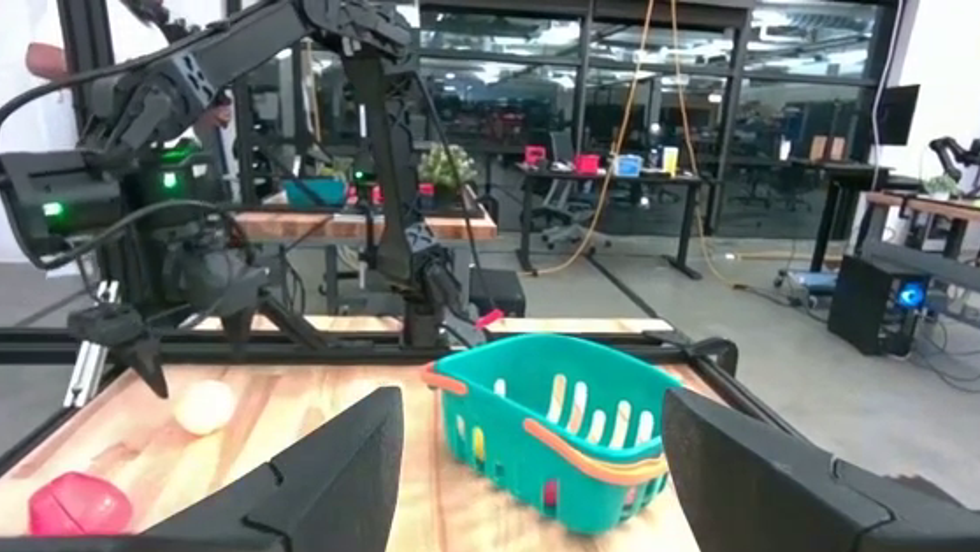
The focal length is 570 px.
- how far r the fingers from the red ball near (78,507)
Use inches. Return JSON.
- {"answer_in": 16.5}
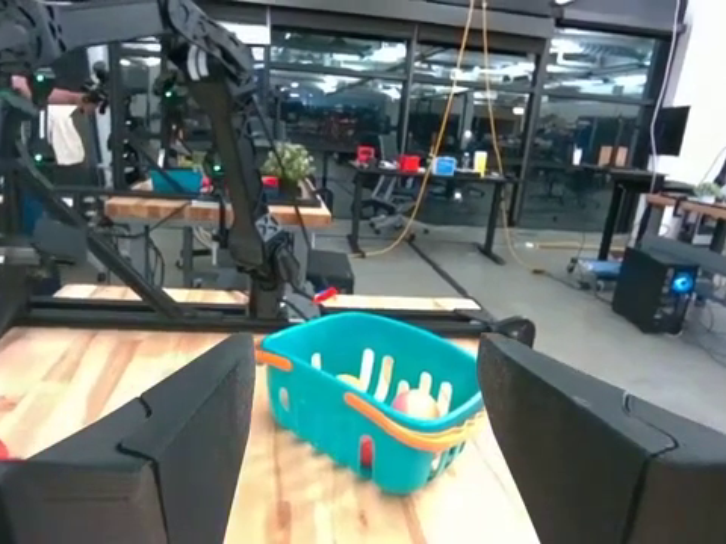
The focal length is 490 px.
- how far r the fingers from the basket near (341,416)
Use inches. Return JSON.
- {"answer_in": 14.0}
